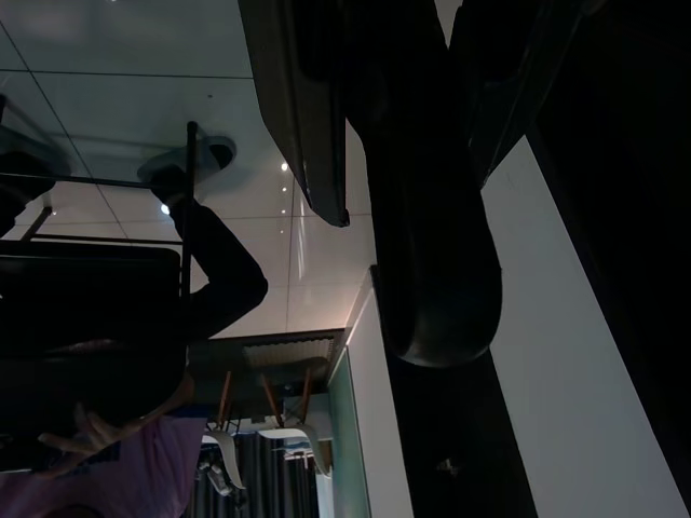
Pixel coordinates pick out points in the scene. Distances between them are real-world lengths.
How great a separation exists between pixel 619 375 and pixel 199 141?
0.83 meters

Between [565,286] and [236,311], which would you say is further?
[236,311]

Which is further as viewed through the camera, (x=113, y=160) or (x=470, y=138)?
(x=113, y=160)

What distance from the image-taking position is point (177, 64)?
2.537 feet

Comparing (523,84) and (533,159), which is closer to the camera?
(523,84)

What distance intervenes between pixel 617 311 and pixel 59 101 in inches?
38.00

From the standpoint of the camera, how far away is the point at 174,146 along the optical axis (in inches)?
35.45

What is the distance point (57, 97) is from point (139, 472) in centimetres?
70.4

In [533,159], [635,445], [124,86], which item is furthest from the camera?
[124,86]

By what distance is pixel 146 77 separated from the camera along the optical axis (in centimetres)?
78.3

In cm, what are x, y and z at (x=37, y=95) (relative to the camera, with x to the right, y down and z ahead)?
(-56.7, -31.9, 77.9)

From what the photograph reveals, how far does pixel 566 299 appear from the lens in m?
0.53

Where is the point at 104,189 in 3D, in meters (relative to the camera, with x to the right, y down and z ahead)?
(-0.541, -0.178, 0.952)

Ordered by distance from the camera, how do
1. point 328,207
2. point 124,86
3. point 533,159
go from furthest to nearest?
point 124,86 → point 533,159 → point 328,207

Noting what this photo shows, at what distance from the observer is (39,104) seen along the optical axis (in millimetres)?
791

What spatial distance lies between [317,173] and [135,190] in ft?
3.35

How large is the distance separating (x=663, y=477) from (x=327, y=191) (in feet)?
1.65

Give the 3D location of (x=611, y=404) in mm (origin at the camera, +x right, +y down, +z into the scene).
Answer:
(293, 149, 464)

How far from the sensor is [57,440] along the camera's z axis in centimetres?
58.0

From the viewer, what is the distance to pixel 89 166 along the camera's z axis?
907mm

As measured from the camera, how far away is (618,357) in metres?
0.45

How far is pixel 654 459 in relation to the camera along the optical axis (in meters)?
0.42

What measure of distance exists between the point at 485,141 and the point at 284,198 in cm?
102.6
